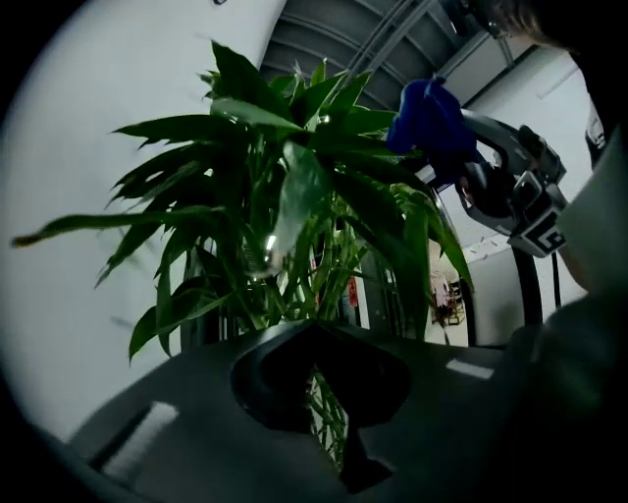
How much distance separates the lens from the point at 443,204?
1.872m
